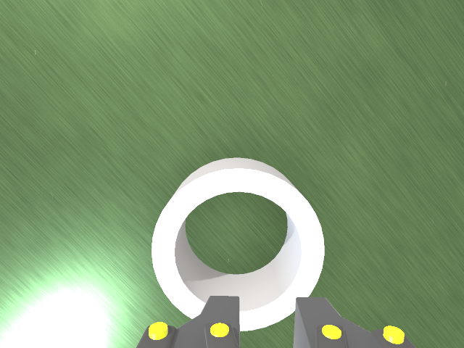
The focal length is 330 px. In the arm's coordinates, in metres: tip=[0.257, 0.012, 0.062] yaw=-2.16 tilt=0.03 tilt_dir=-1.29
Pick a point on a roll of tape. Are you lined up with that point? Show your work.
Roll of tape: at (254, 288)
Where the gripper would land: (245, 203)
Offset right in the picture ≈ 0.005 m
Offset up in the picture ≈ -0.054 m
Picture right, in the arm's axes = (cos(yaw), sin(yaw)) = (cos(-2.16), sin(-2.16)) = (-0.556, -0.831)
Picture up, in the arm's axes = (-sin(yaw), cos(yaw)) = (0.831, -0.556)
Move = offset right × picture right + offset up × picture up = 0.005 × (-0.556, -0.831) + (-0.054) × (0.831, -0.556) = (-0.048, 0.026) m
Goal = tip + move = (0.257, 0.012) + (-0.048, 0.026) = (0.209, 0.038) m
Distance to move = √((-0.048)² + 0.026²) = 0.055 m
Lined up (within 0.02 m)? 0.055 ≥ 0.02, so no
